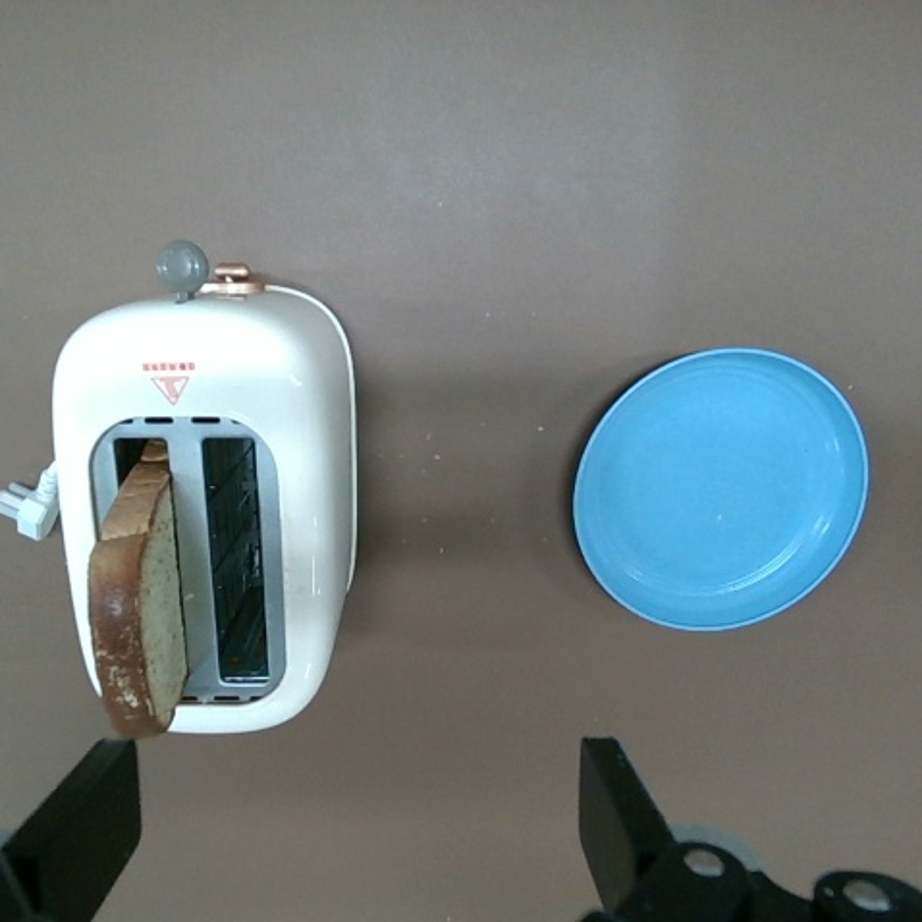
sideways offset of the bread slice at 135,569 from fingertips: left: 10.0 cm
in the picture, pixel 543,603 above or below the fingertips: above
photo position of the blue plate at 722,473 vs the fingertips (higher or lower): higher
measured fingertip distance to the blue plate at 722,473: 42.3 cm
